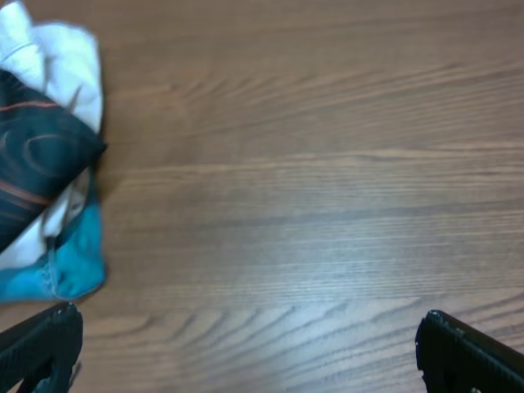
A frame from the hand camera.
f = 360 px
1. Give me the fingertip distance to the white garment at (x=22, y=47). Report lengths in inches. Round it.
15 inches
